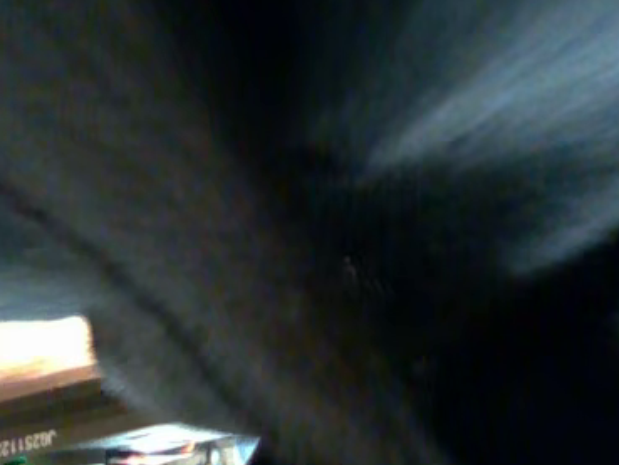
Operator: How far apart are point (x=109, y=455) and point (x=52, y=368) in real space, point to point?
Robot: 6.5 centimeters
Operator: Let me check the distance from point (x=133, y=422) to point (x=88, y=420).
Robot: 2.0 centimeters
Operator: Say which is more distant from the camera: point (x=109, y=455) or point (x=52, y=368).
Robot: point (x=109, y=455)
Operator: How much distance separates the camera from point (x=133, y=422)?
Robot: 24.8 centimeters
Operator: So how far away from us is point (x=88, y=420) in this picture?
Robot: 24.6 centimeters
